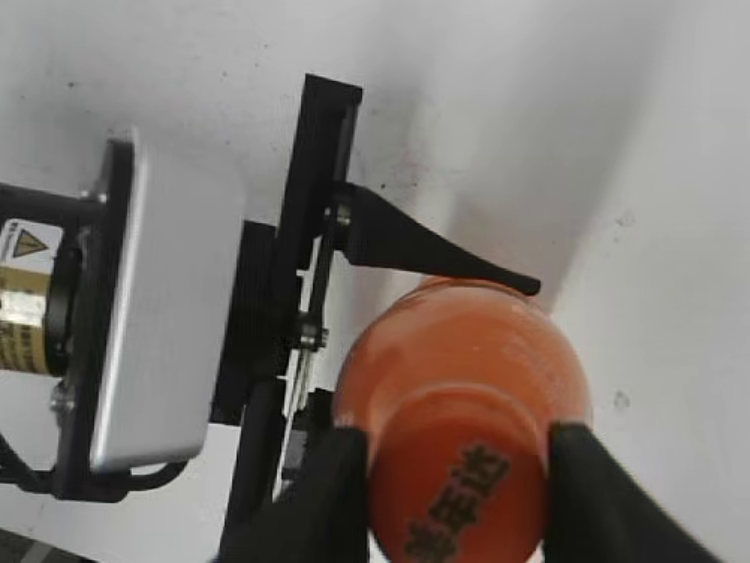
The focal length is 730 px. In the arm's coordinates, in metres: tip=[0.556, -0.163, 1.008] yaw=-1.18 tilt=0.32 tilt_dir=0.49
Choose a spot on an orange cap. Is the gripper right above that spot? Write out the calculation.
Orange cap: pixel (458, 485)
Going straight down, the gripper lands at: (460, 486)
Offset right in the picture: about 0.000 m
Offset up in the picture: about 0.004 m
Picture right, in the arm's axes = (cos(yaw), sin(yaw)) = (cos(-1.18), sin(-1.18)) = (0.381, -0.925)
Picture up, in the arm's axes = (-sin(yaw), cos(yaw)) = (0.925, 0.381)
Move = offset right * picture right + offset up * picture up = 0.000 * (0.381, -0.925) + 0.004 * (0.925, 0.381) = (0.004, 0.002) m
New position = tip + move = (0.556, -0.163) + (0.004, 0.002) = (0.560, -0.161) m
Distance to move = sqrt(0.004^2 + 0.002^2) = 0.004 m
Lined up (within 0.02 m)? 0.004 < 0.02, so yes
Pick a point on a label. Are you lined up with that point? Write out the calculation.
Label: pixel (26, 247)
Going straight down, the gripper lands at: (460, 486)
Offset right in the picture: about -0.116 m
Offset up in the picture: about 0.040 m
Picture right, in the arm's axes = (cos(yaw), sin(yaw)) = (cos(-1.18), sin(-1.18)) = (0.381, -0.925)
Picture up, in the arm's axes = (-sin(yaw), cos(yaw)) = (0.925, 0.381)
Move = offset right * picture right + offset up * picture up = -0.116 * (0.381, -0.925) + 0.040 * (0.925, 0.381) = (-0.007, 0.123) m
New position = tip + move = (0.556, -0.163) + (-0.007, 0.123) = (0.549, -0.040) m
Distance to move = sqrt((-0.007)^2 + 0.123^2) = 0.123 m
Lined up (within 0.02 m)? 0.123 >= 0.02, so no
